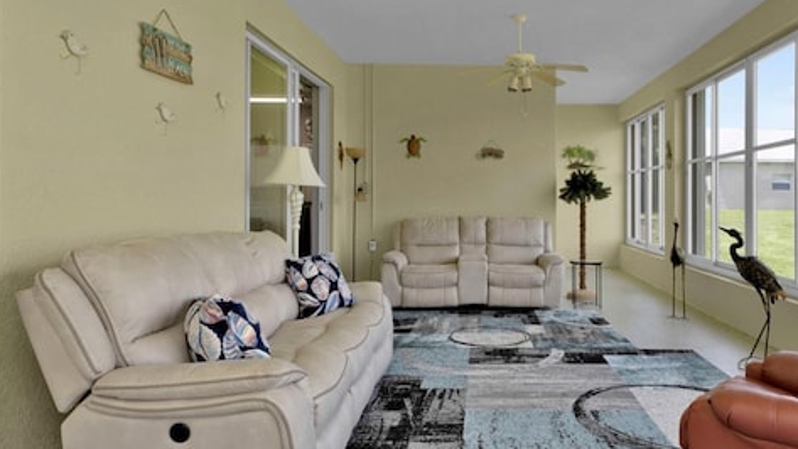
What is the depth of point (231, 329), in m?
2.400
